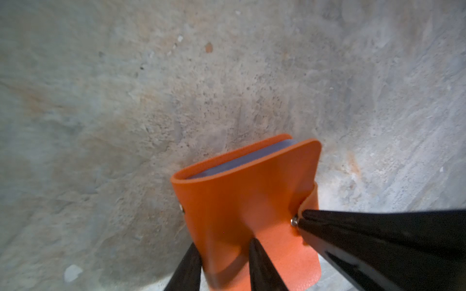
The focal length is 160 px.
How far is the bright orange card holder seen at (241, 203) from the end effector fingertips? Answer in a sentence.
It measures 3.5 cm.
